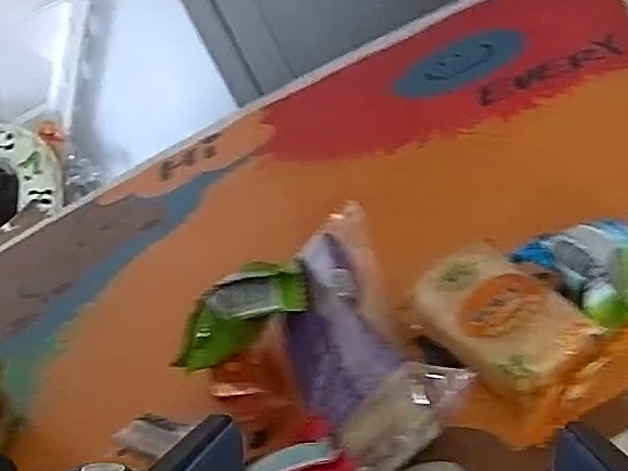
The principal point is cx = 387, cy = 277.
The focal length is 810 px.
Can you work out the 3D position of the green packet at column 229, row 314 relative to the camera? Please use x right, y down, z forward and give the numbers in centimetres.
-6.3, 2.8, 30.6
